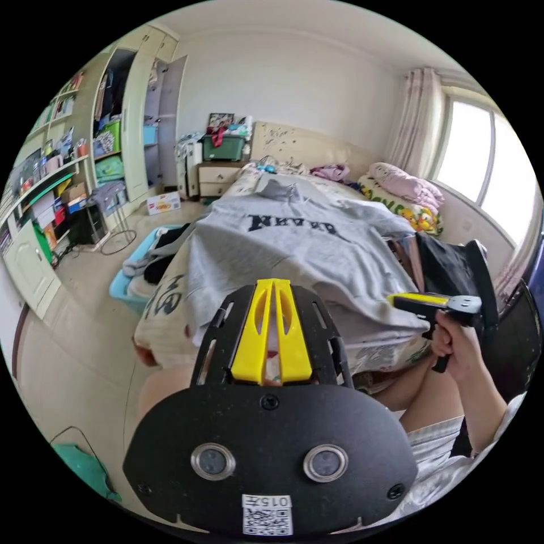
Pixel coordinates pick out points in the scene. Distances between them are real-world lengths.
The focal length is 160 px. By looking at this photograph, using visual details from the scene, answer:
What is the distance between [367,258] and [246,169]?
6.160 feet

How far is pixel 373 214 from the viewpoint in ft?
2.53

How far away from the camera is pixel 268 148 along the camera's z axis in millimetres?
2093

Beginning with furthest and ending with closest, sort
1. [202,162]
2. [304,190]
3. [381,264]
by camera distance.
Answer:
[202,162] > [304,190] > [381,264]

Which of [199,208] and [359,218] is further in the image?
[199,208]

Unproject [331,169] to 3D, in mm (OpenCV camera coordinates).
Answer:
(923, -1741, 2149)

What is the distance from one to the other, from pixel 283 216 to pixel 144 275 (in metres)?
0.76

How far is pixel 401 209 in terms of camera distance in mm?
1294

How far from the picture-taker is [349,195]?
5.225 ft

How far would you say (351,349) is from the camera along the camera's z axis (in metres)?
0.32

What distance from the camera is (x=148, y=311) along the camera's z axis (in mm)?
291

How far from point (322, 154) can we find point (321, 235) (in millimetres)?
2580

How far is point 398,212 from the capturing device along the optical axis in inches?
52.43

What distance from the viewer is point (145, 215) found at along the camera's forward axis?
1770mm

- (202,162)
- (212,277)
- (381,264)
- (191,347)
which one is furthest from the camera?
(202,162)

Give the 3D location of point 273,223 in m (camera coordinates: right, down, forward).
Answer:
(-0.001, -0.208, 0.599)

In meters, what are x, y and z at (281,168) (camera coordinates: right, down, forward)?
(0.097, -1.481, 1.886)

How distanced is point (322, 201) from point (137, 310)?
1335 millimetres

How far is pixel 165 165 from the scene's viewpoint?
2132 millimetres

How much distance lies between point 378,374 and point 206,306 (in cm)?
89.1

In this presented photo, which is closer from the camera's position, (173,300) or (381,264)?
(173,300)

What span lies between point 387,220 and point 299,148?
7.571ft

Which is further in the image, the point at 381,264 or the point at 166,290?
the point at 381,264
